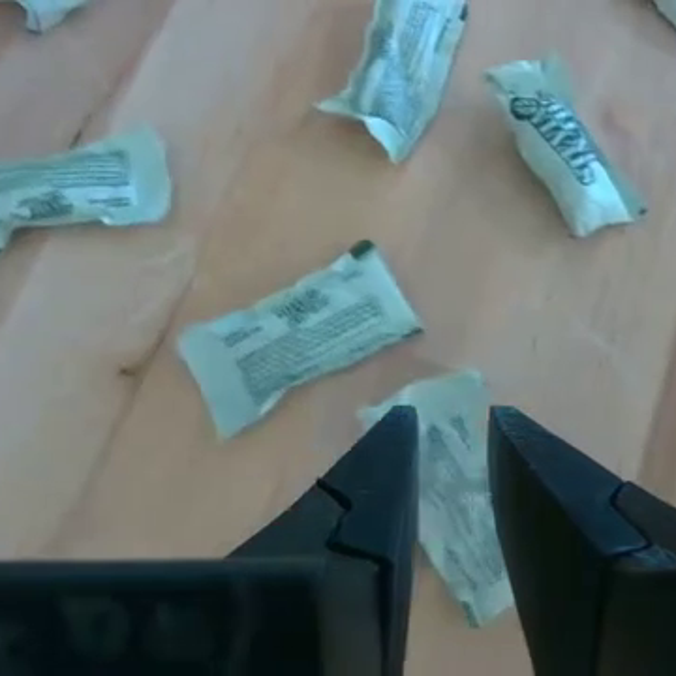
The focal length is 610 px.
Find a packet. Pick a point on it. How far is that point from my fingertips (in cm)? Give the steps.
Where the fingertips would meet: pixel (466, 439), depth ≈ 10.9 cm
Packet: pixel (393, 92), depth ≈ 17.8 cm
Forward = object depth − fingertip depth = 17.8 − 10.9 = 6.9 cm
Right of the fingertips ≈ -1.4 cm
Down from the fingertips ≈ -8.9 cm
Distance = √(forward² + right² + down²) = √(6.9² + (-1.4)² + (-8.9)²) = 11.3 cm
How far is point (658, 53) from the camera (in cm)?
18.6
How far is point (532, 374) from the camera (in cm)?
16.2
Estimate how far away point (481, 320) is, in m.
0.17
